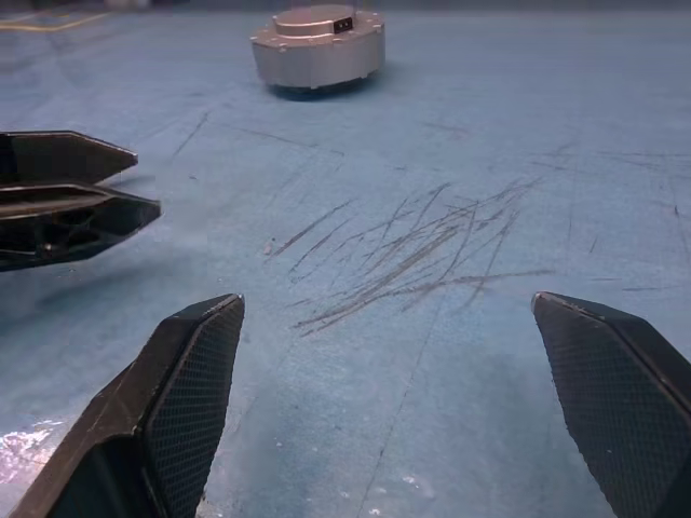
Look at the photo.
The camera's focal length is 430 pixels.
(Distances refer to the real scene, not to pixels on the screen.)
From the spot at 145,146, how far is the spot at 642,309? Reply in plain English.
Estimated: 26.5 centimetres.
Which is closer to where the photo was taken from, the spot at 664,447 or the spot at 412,100? Reply in plain English.
The spot at 664,447 is closer.
Depth comparison between the spot at 313,122 and the spot at 642,309: which is farther? Reply in plain English.
The spot at 313,122.
Along the viewing direction, how far away is the spot at 497,450? Reply in plain English.
10.5 centimetres or so.
